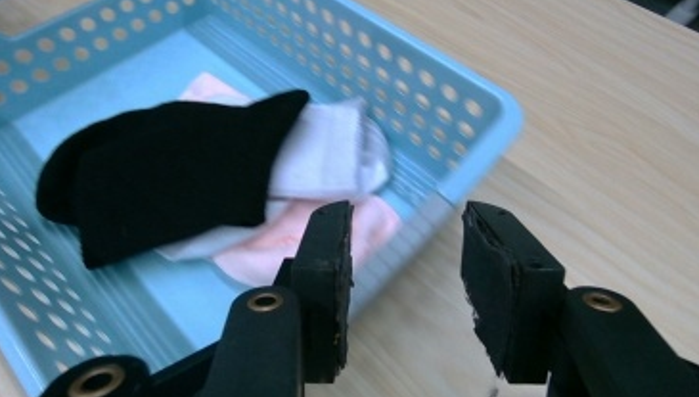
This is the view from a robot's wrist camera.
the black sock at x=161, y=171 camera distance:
237 mm
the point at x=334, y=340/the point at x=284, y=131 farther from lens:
the point at x=284, y=131
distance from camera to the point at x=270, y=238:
235 mm
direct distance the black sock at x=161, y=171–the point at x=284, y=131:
71 mm
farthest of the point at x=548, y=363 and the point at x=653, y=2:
the point at x=653, y=2
